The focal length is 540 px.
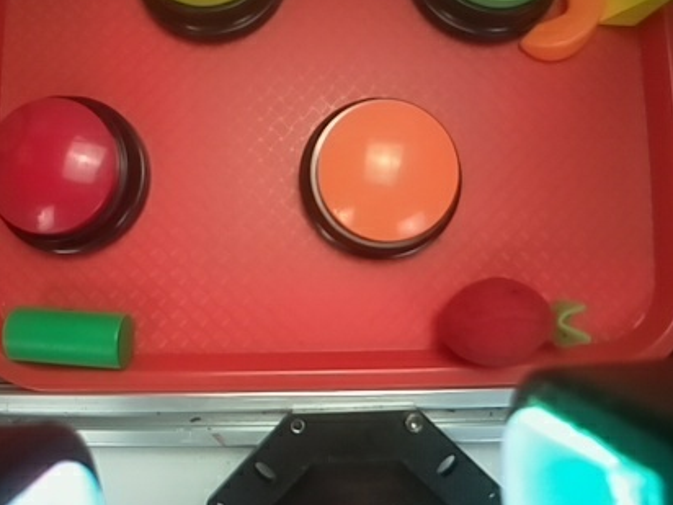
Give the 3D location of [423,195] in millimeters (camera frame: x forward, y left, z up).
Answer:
(273, -44, 29)

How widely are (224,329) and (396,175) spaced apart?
0.123 metres

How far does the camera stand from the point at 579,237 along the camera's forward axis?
30.6 cm

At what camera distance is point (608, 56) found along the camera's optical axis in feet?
1.036

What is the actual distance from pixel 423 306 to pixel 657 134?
16.7 cm

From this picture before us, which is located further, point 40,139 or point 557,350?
point 557,350

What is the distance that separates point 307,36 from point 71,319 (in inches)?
7.92

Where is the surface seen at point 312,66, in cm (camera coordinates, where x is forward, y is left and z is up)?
(30.5, 1.3, 10.5)

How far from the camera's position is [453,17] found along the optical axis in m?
0.298

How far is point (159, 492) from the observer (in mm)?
280

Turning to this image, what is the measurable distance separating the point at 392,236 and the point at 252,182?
0.085m

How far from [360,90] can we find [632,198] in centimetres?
16.7

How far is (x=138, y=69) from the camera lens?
0.299 meters

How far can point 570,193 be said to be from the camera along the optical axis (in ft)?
1.009

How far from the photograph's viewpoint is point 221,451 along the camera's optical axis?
0.284 metres

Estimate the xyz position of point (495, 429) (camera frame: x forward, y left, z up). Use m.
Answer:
(0.282, -0.084, -0.092)

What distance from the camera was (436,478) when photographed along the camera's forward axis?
0.886ft

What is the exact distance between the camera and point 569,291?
304mm

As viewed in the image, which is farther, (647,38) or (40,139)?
(647,38)

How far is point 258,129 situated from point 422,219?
10.4 cm
